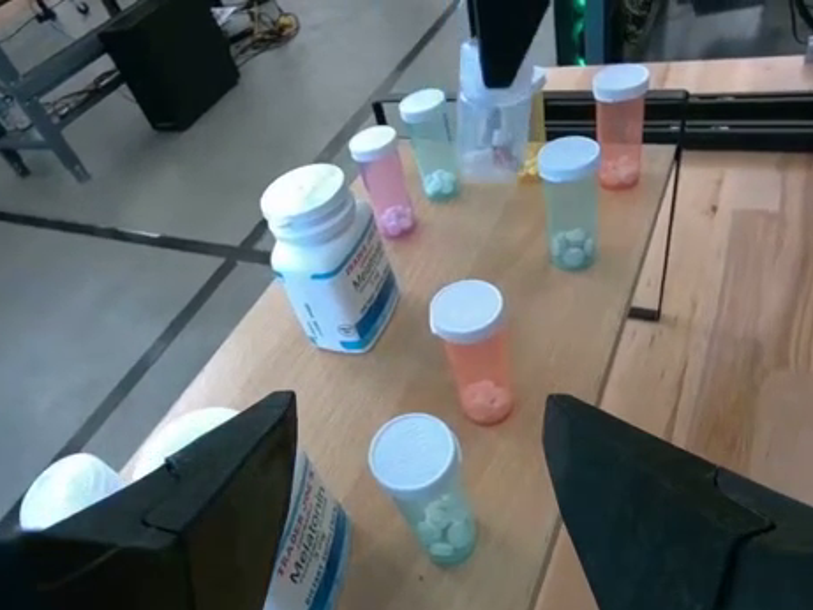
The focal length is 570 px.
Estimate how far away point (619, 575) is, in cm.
8.0
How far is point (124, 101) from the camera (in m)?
3.626
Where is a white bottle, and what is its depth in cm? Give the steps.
Pixel: (330, 263)
Endpoints: (298, 170), (361, 351)
Apparent size = sqrt((361 - 298)^2 + (351 - 170)^2) = 192 px
Physical size ≈ 9.1 cm
Distance from the camera = focal length * physical size / apparent size = 570 * 9.1 / 192 = 27.0 cm
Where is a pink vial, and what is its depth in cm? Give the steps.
Pixel: (372, 147)
Endpoints: (370, 127), (394, 237)
Apparent size = sqrt((394 - 370)^2 + (237 - 127)^2) = 113 px
Physical size ≈ 6.4 cm
Distance from the camera = focal length * physical size / apparent size = 570 * 6.4 / 113 = 32.3 cm
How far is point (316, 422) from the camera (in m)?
0.263
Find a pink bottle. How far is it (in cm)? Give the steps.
Pixel: (619, 85)
Endpoints: (620, 66), (620, 189)
Apparent size = 189 - 66 = 123 px
Physical size ≈ 6.4 cm
Distance from the camera = focal length * physical size / apparent size = 570 * 6.4 / 123 = 29.7 cm
